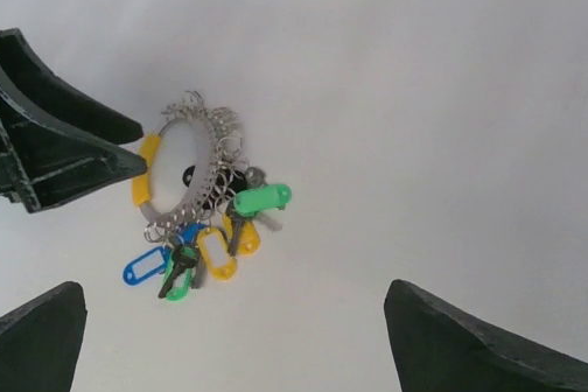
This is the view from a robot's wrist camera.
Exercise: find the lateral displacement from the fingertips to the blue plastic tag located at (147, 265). Left 7.9 cm
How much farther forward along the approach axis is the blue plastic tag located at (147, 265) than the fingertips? 17.6 cm
